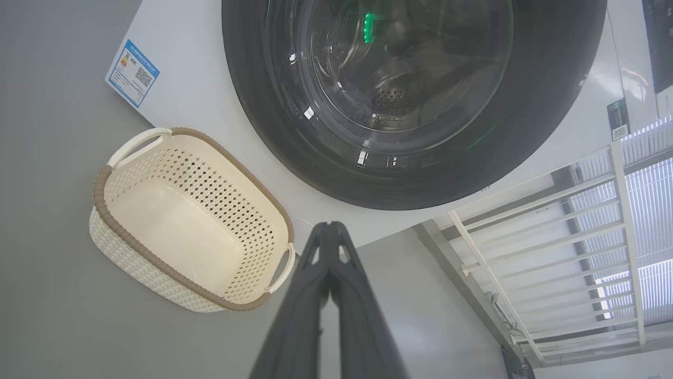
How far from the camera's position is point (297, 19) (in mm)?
356

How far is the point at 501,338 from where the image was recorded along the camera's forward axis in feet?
5.661

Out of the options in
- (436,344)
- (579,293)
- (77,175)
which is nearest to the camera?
(77,175)

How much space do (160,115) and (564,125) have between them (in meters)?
0.683

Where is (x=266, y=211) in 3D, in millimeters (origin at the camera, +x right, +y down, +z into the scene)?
(-141, 55, 514)

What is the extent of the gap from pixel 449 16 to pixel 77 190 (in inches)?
23.61

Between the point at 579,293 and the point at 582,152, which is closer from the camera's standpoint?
the point at 582,152

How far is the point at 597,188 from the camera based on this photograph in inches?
49.93

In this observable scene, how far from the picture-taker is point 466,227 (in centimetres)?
157.3

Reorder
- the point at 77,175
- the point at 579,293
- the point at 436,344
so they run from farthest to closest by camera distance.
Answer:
the point at 579,293
the point at 436,344
the point at 77,175

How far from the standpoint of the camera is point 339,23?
0.378 meters

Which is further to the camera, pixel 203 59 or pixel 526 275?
pixel 526 275

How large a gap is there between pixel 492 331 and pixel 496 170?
1875 mm

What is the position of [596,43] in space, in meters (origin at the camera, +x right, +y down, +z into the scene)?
(0.293, -0.160, 0.268)

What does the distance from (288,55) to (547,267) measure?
1902mm

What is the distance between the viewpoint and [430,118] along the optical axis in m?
0.416

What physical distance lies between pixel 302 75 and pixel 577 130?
1.383 feet

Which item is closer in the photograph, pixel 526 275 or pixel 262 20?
pixel 262 20

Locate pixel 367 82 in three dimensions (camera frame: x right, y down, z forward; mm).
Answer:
(51, -168, 418)

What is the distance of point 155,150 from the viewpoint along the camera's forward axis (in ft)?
1.285

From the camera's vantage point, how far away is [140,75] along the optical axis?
43.3cm

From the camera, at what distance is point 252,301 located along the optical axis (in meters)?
0.380

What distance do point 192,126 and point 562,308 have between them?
7.522 feet
